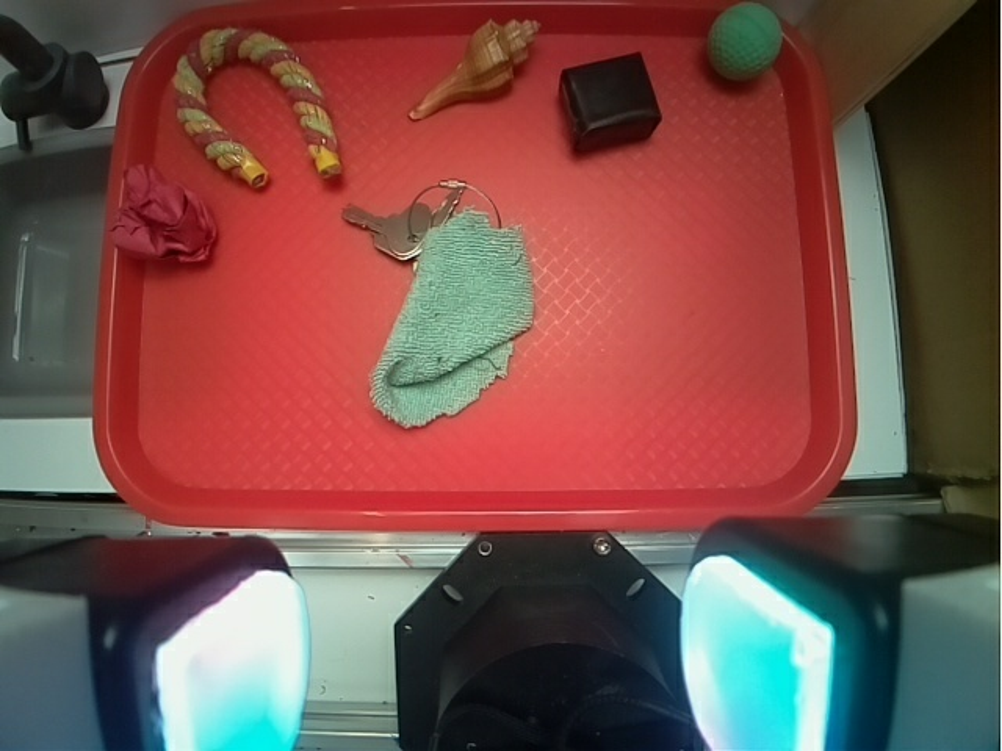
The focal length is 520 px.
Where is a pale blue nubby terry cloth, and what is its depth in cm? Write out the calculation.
Location: (457, 321)
Edges: (423, 426), (497, 228)
Apparent size = √((497 − 423)² + (426 − 228)²) = 211 px
Real size ≈ 12.2 cm
Distance from the camera = focal length × real size / apparent size = 520 × 12.2 / 211 = 30.1 cm
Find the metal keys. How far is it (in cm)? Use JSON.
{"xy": [401, 222], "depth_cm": 30.4}
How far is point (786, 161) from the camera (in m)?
0.30
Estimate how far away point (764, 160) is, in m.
0.30
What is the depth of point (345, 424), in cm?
29.8
